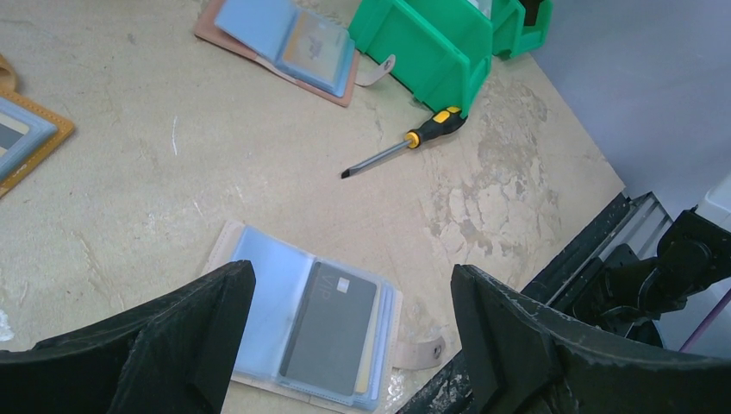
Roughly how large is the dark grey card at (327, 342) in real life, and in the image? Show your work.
True size ≈ 8.4 cm
Edge pixels: (314, 385), (350, 274)
Size in the image = √((350 - 314)² + (385 - 274)²) = 117 px
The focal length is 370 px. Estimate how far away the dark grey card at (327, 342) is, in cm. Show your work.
Depth = focal length · true size / size in the image = 370 · 8.4 / 117 = 26.6 cm
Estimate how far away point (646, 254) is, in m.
0.561
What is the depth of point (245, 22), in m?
0.350
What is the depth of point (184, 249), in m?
0.259
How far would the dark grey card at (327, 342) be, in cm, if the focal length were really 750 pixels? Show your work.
Depth = focal length · true size / size in the image = 750 · 8.4 / 117 = 53.8 cm
